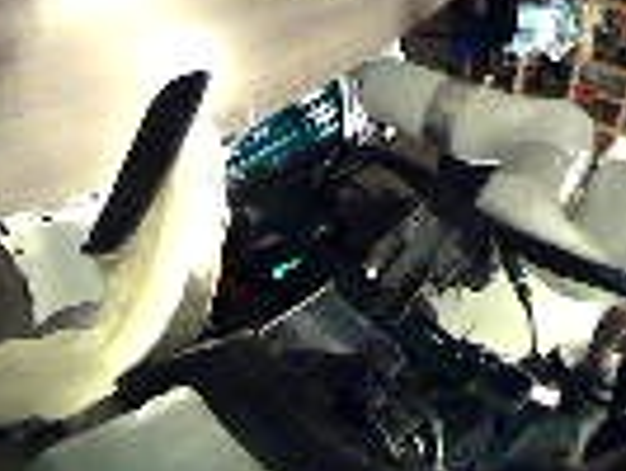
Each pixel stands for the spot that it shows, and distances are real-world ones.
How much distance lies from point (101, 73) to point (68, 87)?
0.078 ft

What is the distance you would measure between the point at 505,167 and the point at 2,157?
46.9 cm

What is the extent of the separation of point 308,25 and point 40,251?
332 millimetres

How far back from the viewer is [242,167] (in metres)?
0.467

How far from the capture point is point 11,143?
190 mm

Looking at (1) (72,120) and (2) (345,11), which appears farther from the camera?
(2) (345,11)

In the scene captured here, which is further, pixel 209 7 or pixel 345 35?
pixel 345 35

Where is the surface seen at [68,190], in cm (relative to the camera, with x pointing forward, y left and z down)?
(24.4, 17.3, -1.3)

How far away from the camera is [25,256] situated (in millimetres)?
331

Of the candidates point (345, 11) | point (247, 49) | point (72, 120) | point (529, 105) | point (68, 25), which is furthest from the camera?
point (529, 105)

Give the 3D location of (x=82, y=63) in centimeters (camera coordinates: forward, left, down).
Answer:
(17.9, 14.2, -8.9)

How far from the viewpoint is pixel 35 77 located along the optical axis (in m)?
0.167

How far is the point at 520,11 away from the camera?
4.169 feet

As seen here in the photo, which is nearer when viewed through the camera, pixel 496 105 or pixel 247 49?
pixel 247 49

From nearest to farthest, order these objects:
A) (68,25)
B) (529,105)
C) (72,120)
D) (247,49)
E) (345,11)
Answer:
(68,25), (72,120), (247,49), (345,11), (529,105)

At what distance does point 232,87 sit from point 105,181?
0.407 ft

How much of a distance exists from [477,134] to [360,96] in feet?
0.566

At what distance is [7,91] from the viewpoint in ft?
0.535

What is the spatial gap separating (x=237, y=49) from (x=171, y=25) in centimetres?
6.1

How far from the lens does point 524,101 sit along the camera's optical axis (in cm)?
39.5

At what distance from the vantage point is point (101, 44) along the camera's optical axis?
0.178 meters

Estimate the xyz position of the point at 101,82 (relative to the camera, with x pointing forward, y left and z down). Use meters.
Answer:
(0.196, 0.136, -0.084)

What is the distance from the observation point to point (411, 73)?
0.461 metres
